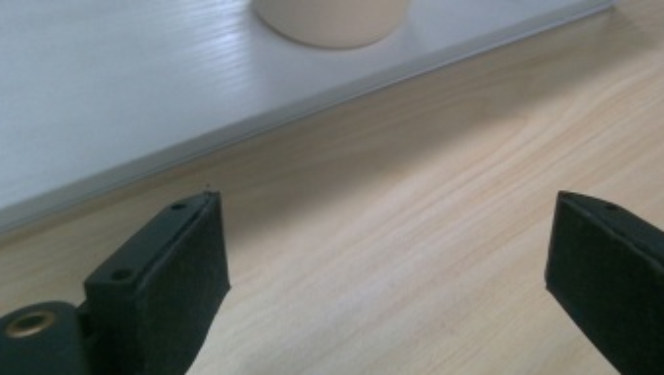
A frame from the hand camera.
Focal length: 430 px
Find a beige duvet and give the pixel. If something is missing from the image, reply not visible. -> not visible
Camera distance of the white shelf board at (75, 101)? If something is missing from the image, reply not visible. -> 18.0 centimeters
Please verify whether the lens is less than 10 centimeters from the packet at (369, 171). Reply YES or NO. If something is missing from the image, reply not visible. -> not visible
Estimate the camera's range to pixel (450, 34). -> 22.8 centimeters
